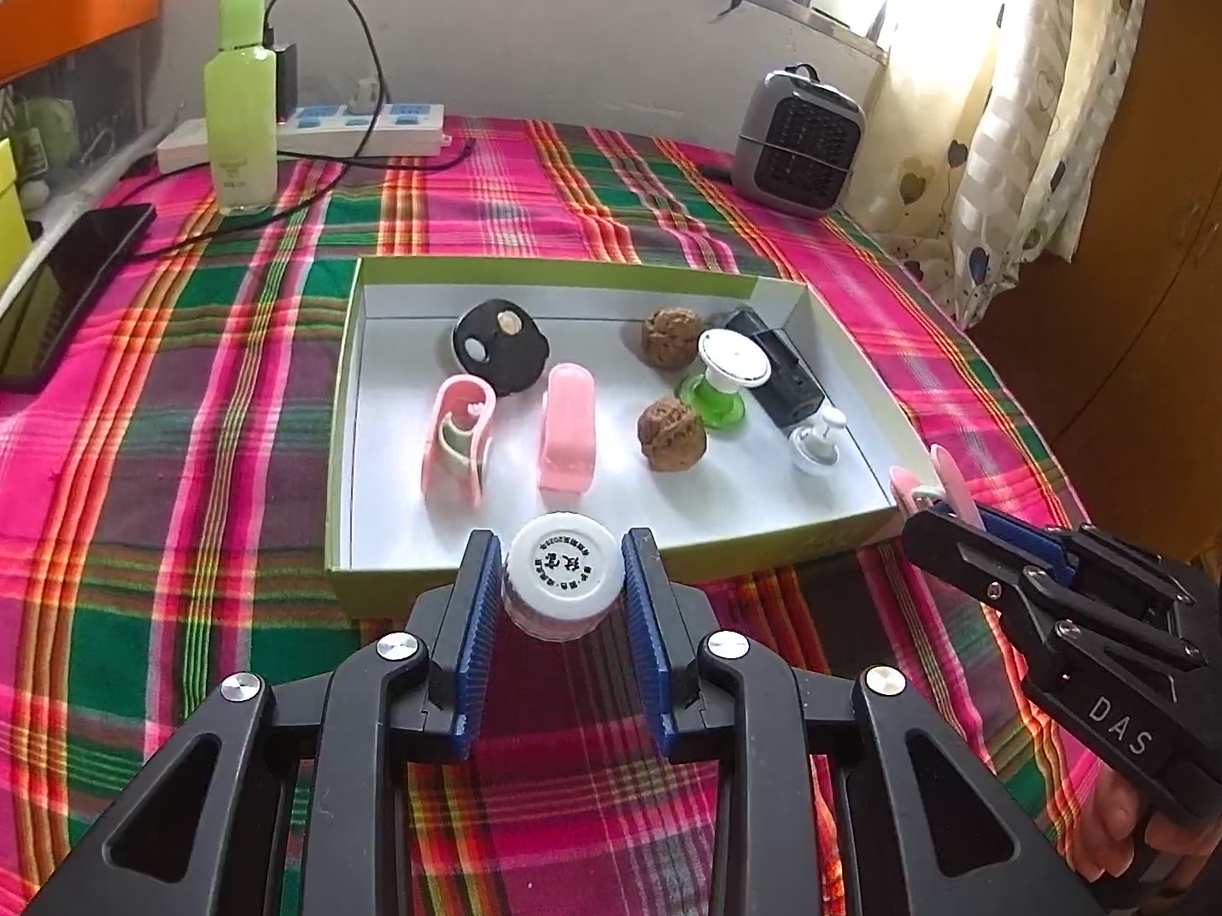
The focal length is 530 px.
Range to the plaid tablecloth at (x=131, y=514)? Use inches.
Looks like 6 inches.

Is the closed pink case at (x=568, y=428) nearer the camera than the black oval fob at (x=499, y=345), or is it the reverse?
That would be the closed pink case.

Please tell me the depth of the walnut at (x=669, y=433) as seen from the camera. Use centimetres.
19 centimetres from the camera.

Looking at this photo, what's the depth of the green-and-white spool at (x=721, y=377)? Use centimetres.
I'd say 22 centimetres.

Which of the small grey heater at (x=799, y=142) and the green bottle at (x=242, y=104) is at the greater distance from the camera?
The small grey heater, by depth.

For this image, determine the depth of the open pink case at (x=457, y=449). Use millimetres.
Approximately 182 millimetres.

